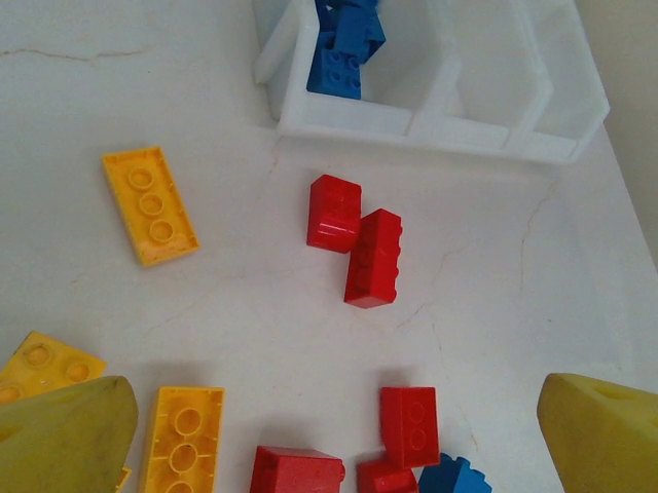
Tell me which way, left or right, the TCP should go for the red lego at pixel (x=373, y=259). right
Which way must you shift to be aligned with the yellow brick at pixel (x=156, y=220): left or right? left
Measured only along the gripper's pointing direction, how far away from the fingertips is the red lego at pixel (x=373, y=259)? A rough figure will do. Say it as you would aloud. seventeen centimetres
